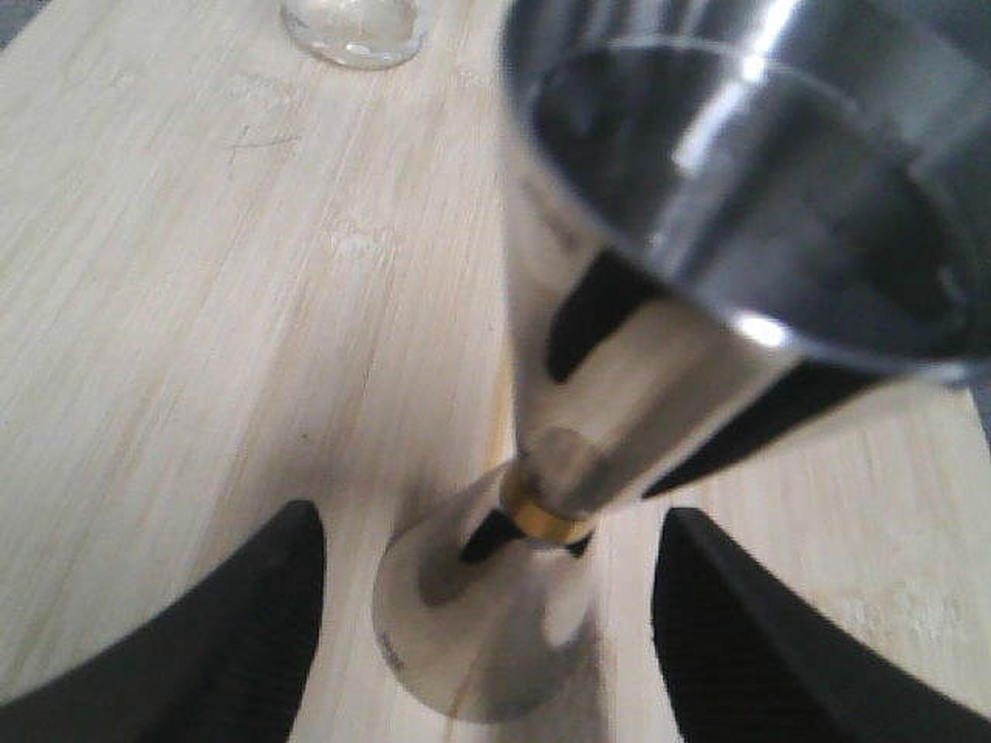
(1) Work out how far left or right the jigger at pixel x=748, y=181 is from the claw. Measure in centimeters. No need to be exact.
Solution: 3 cm to the right or so.
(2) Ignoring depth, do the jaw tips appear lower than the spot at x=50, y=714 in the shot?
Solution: No.
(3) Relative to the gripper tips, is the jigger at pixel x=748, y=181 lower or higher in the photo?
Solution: In the photo, the jigger at pixel x=748, y=181 appears higher than the gripper tips.
